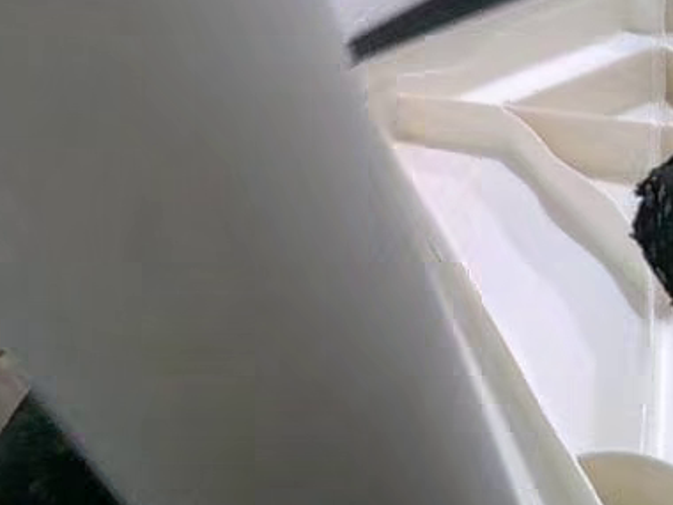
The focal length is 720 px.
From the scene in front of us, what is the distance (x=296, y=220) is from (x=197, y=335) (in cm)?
1.3

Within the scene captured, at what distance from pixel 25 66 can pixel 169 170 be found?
12 millimetres

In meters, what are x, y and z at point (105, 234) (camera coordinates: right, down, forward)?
(-0.018, -0.001, 0.057)

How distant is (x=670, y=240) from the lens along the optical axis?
0.283 ft

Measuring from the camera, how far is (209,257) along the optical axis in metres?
0.058

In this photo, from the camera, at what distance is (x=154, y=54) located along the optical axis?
52mm

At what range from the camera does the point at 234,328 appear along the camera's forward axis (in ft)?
0.200

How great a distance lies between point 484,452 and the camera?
7.6cm

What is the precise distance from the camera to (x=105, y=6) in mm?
50

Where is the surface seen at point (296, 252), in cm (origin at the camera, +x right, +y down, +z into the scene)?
(-0.3, 0.0, 6.0)

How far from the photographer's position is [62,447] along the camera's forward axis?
6.8cm

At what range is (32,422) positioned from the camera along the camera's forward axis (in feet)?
0.233

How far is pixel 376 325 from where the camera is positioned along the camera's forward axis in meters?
0.066

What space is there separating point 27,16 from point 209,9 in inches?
0.49

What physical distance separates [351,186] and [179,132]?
0.052 ft

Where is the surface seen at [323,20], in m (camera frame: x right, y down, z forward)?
(-0.001, -0.020, 0.060)
